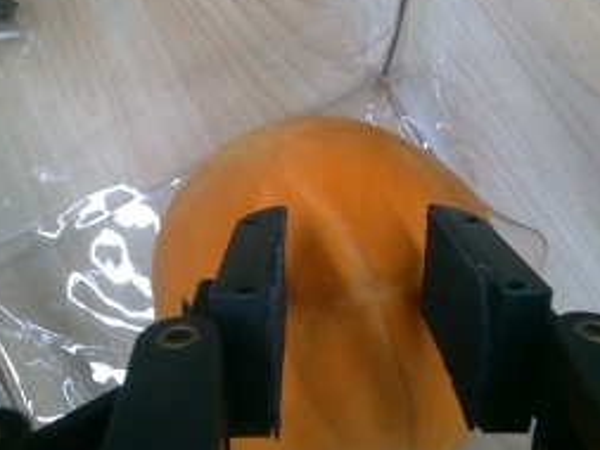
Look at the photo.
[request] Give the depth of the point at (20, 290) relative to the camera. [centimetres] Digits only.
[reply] 25.3
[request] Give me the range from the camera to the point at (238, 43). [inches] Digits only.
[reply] 10.3
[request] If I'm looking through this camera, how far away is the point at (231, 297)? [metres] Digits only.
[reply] 0.075
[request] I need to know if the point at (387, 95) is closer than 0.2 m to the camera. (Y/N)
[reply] N.
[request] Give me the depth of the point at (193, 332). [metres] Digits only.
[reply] 0.072
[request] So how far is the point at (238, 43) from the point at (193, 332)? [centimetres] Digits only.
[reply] 21.9
